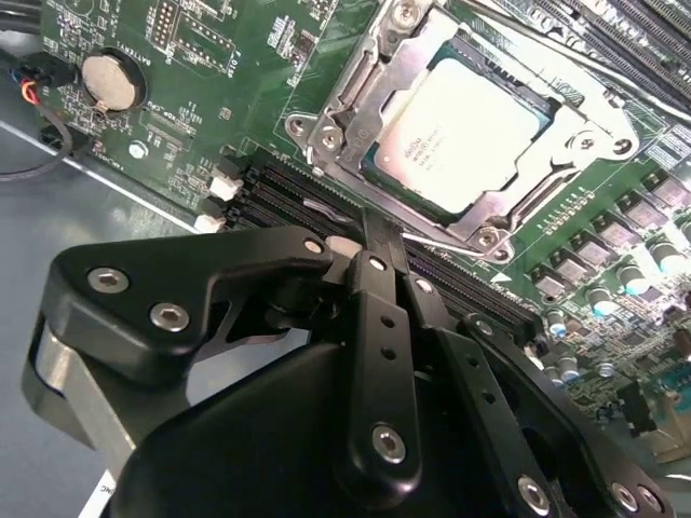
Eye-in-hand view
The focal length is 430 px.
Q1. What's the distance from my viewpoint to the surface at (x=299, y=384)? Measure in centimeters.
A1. 7.7

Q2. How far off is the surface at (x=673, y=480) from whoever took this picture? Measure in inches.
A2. 7.2

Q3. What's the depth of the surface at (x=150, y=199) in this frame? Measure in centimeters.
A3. 18.6

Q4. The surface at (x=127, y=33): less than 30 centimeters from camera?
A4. Yes.

